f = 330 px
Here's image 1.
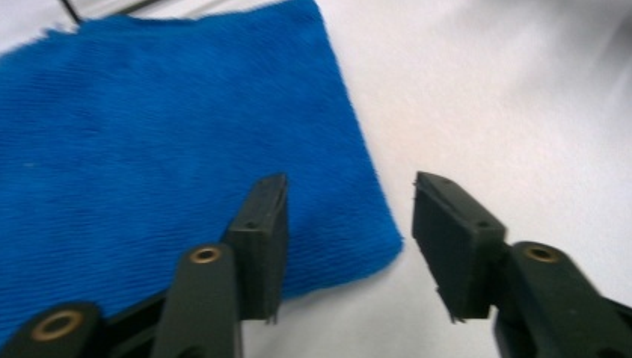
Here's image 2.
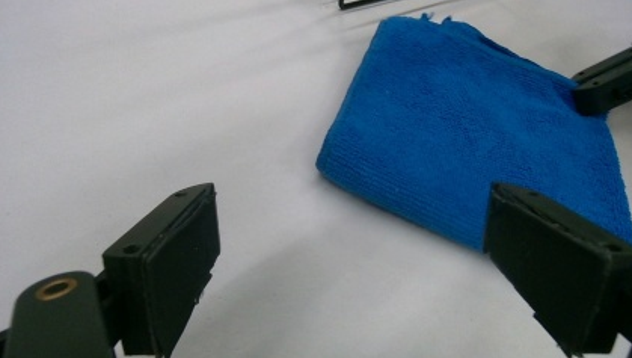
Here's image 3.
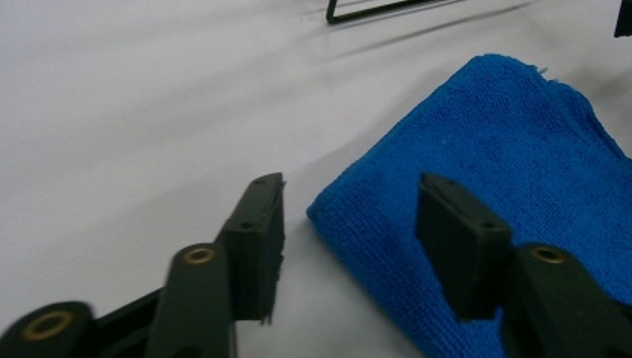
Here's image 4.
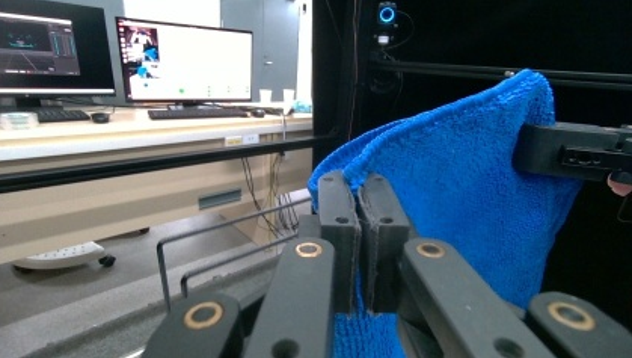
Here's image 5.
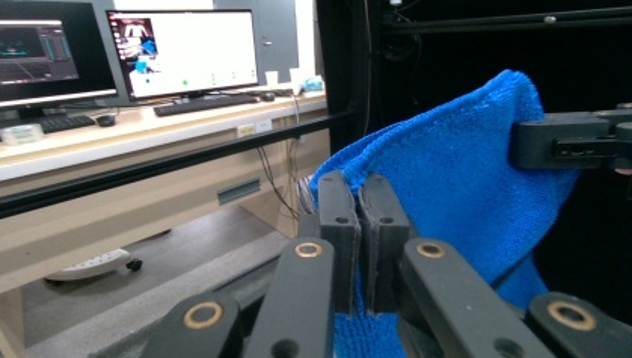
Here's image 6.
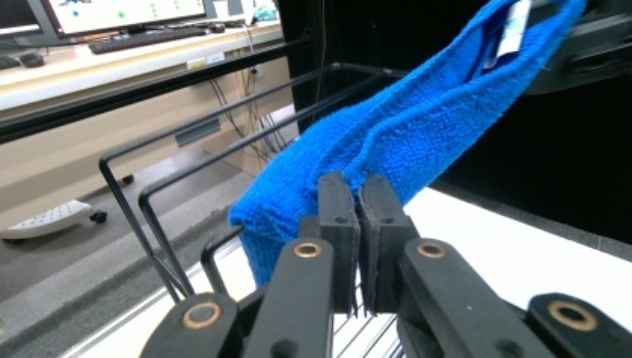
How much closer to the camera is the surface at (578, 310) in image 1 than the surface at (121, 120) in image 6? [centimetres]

115.4 centimetres.

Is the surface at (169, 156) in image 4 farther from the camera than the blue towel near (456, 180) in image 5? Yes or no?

Yes.

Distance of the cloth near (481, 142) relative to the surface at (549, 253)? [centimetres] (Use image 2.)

Around 12.5 centimetres.

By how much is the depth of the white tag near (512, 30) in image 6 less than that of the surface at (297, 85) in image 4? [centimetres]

517.4 centimetres.

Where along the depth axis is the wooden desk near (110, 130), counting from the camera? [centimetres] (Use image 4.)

Around 119.6 centimetres.

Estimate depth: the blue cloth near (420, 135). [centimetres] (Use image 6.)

Around 13.3 centimetres.

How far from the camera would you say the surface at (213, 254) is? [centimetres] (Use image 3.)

Around 6.7 centimetres.

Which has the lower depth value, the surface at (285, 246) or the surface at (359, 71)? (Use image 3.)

The surface at (285, 246).

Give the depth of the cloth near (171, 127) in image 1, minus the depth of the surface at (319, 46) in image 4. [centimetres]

-117.8 centimetres.

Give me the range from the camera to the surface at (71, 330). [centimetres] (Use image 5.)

Around 128.4 centimetres.

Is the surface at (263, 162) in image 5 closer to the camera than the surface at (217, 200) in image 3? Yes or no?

No.

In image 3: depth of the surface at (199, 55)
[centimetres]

Around 17.0 centimetres.

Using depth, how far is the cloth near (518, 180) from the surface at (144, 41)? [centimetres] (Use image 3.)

Around 20.4 centimetres.

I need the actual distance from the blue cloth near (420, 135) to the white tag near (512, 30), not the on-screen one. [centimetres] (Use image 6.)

Around 7.7 centimetres.

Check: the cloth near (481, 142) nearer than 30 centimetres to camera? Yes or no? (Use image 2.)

Yes.

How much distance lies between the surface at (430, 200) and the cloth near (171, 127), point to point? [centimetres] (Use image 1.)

Around 12.0 centimetres.

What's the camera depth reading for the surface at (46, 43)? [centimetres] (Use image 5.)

Around 122.8 centimetres.

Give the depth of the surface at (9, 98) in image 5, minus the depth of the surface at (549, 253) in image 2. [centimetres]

114.2 centimetres.

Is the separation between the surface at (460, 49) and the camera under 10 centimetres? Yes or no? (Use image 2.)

No.

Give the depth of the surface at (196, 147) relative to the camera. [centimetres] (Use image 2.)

Around 17.0 centimetres.

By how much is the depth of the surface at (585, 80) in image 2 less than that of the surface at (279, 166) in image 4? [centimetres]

148.9 centimetres.

